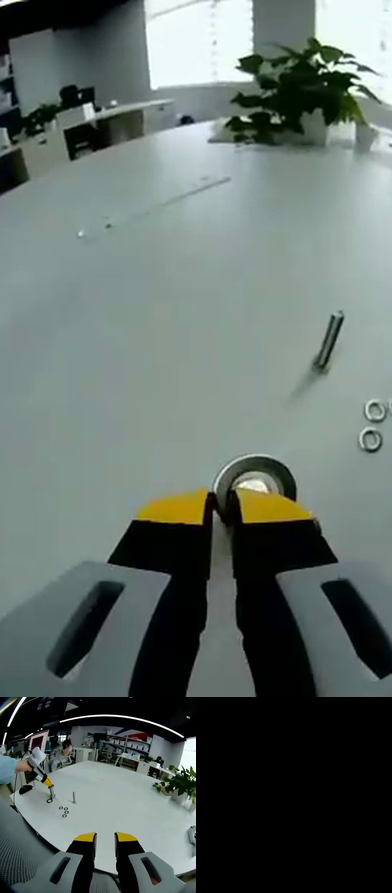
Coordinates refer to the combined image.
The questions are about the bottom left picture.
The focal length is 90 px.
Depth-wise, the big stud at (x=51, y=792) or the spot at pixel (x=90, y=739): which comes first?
the big stud at (x=51, y=792)
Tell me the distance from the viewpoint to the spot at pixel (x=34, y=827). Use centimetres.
25 centimetres
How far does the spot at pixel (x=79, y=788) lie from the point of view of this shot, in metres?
0.53 metres
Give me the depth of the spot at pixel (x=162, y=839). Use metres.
0.25 metres
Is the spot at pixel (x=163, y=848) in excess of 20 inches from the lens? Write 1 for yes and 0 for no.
0
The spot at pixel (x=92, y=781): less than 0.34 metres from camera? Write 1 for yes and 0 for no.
0
